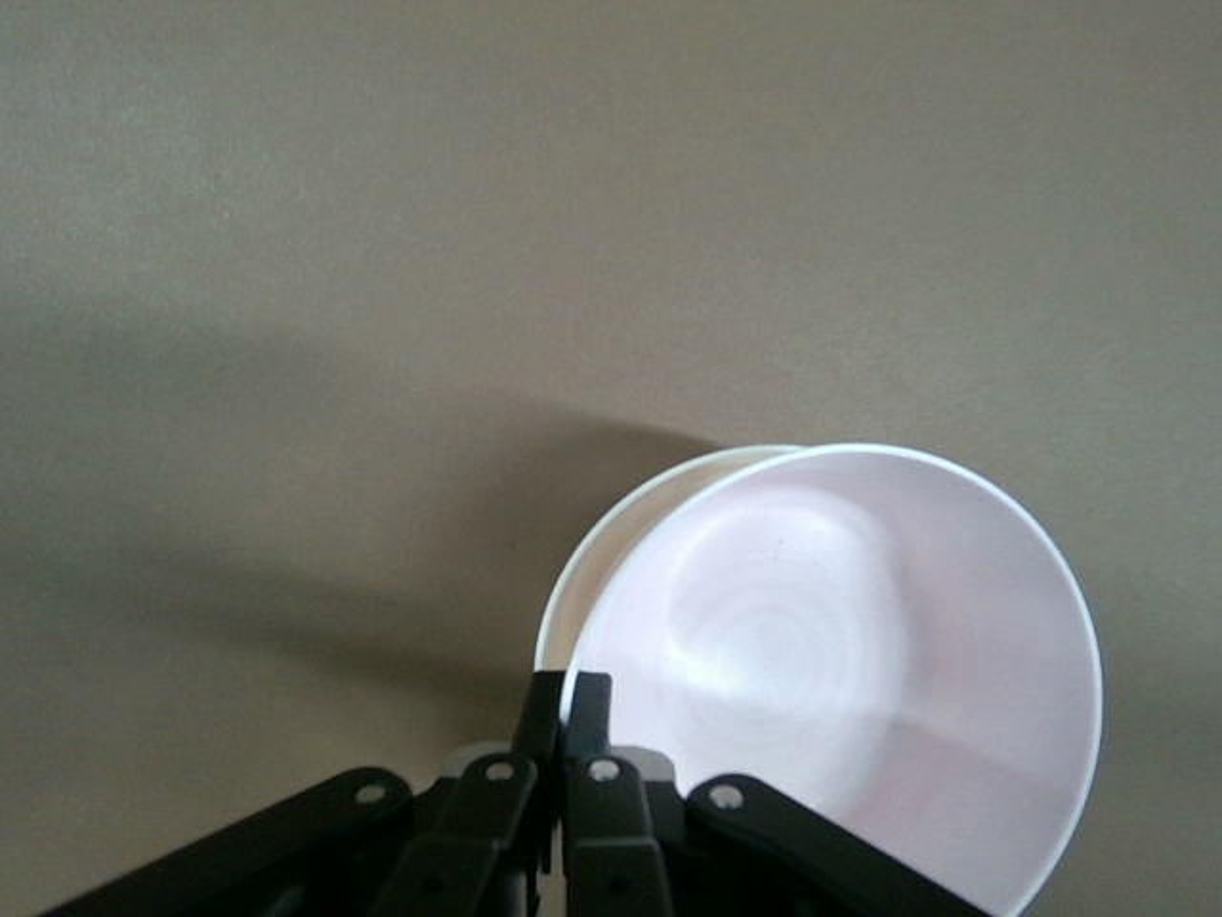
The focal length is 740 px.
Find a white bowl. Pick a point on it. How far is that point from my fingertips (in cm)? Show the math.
Where the fingertips would meet: at (570, 746), depth ≈ 16.4 cm
White bowl: at (850, 629), depth ≈ 20.2 cm
Forward = object depth − fingertip depth = 20.2 − 16.4 = 3.8 cm
Right of the fingertips ≈ 7.4 cm
Down from the fingertips ≈ -1.8 cm
Straight-line distance = √(forward² + right² + down²) = √(3.8² + 7.4² + (-1.8)²) = 8.5 cm
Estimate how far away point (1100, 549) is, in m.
0.240
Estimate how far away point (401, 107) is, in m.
0.200
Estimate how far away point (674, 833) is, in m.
0.109
